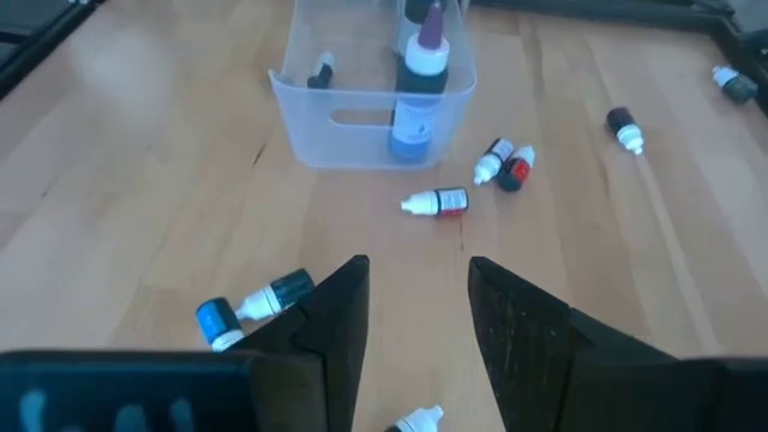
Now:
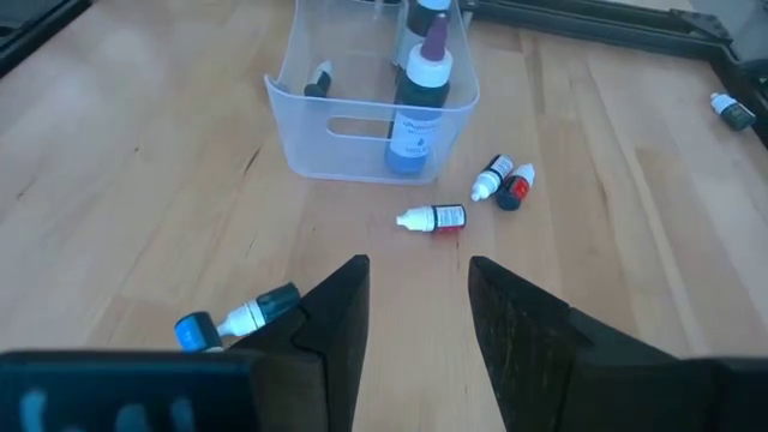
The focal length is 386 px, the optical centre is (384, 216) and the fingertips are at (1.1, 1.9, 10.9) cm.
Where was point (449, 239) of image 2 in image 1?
[453, 222]
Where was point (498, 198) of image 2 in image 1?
[500, 180]
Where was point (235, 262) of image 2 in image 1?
[249, 250]
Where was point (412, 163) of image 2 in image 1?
[414, 149]
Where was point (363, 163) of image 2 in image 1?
[366, 151]
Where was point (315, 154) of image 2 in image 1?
[320, 144]
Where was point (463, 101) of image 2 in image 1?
[462, 86]
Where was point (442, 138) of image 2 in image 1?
[442, 123]
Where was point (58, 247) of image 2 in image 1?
[81, 243]
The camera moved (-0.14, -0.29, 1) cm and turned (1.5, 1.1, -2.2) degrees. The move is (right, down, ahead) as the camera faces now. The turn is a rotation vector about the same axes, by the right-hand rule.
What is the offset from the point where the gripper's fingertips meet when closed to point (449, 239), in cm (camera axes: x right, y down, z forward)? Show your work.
Match in image 1: (453, 222)
Lens distortion: small
Without the rotation = (453, 222) rotated by (-1.5, -1.1, 2.2) degrees = (445, 235)
Shift in x = 445 - 449 = -4 px, too small to triangulate
Estimated depth ≈ 27.9 cm
Right of the camera = (x - centre x) * depth / focal length = (449 - 384) * 27.9 / 386 = 4.7 cm
Down from the camera = (y - centre y) * depth / focal length = (239 - 216) * 27.9 / 386 = 1.7 cm
Offset = (right, down, depth) - fingertips = (4.7, 1.7, 27.9) - (1.1, 1.9, 10.9) = (3.6, -0.2, 17.0) cm
Would the fingertips close on that exact spot? no
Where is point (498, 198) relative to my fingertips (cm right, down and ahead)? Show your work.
Match in image 1: (500, 180)
Lens distortion: small
Without the rotation = (500, 180) rotated by (-1.5, -1.1, 2.2) degrees = (493, 195)
Shift in x = 493 - 498 = -5 px, too small to triangulate
Estimated depth ≈ 29.8 cm
Right of the camera = (x - centre x) * depth / focal length = (498 - 384) * 29.8 / 386 = 8.8 cm
Down from the camera = (y - centre y) * depth / focal length = (198 - 216) * 29.8 / 386 = -1.4 cm
Offset = (right, down, depth) - fingertips = (8.8, -1.4, 29.8) - (1.1, 1.9, 10.9) = (7.7, -3.3, 18.9) cm
Would the fingertips close on that exact spot? no
